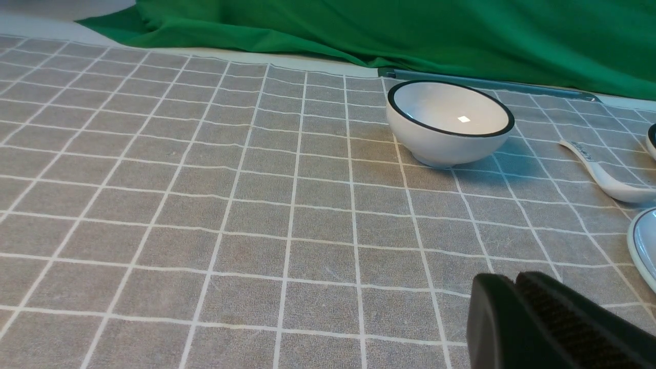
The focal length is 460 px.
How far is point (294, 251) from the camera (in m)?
0.321
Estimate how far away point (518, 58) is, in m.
0.622
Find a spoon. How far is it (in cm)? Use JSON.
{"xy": [618, 190], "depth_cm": 41.9}
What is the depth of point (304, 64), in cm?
60.1
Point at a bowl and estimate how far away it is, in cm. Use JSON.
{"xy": [461, 124], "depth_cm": 45.3}
